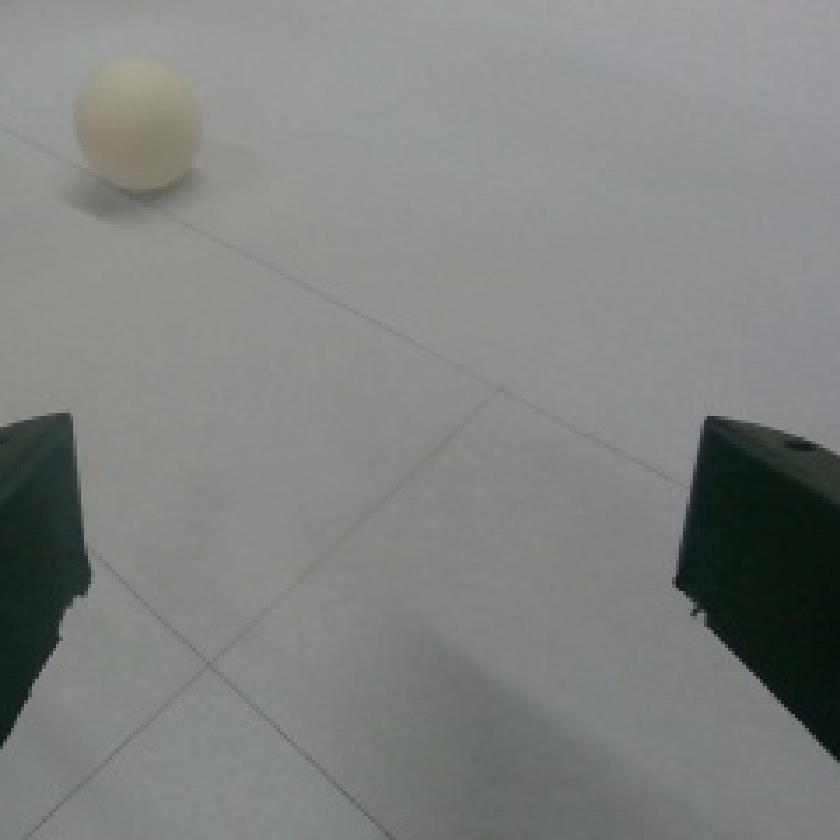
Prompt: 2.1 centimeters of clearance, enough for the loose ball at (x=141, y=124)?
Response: no

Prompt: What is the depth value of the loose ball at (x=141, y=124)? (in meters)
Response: Around 0.227 meters.

